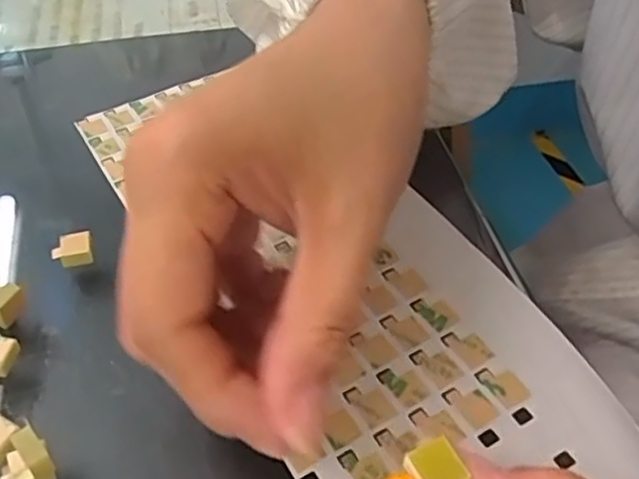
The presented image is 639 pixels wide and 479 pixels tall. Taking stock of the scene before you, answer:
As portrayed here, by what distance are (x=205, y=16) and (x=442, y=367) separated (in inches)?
8.81

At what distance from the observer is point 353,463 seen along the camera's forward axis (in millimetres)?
182

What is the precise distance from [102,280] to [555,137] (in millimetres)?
321

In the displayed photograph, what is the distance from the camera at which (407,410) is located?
0.19 m

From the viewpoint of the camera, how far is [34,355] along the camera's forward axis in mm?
210

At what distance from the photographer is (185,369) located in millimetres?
145

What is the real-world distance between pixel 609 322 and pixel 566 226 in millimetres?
113

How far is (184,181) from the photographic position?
141 mm

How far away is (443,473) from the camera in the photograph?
0.15 m

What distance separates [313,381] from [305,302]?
0.057 ft

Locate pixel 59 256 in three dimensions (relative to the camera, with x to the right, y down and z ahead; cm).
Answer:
(-8.7, 0.6, 21.6)

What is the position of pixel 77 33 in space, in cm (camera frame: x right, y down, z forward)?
(-12.2, -10.3, 32.1)

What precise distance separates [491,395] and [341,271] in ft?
0.23

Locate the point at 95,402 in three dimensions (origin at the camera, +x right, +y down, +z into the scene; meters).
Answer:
(-0.065, 0.047, 0.190)

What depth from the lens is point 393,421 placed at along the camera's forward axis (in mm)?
190

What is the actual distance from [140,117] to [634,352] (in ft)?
0.84

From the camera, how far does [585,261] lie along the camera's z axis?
37.2 cm

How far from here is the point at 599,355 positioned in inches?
13.75
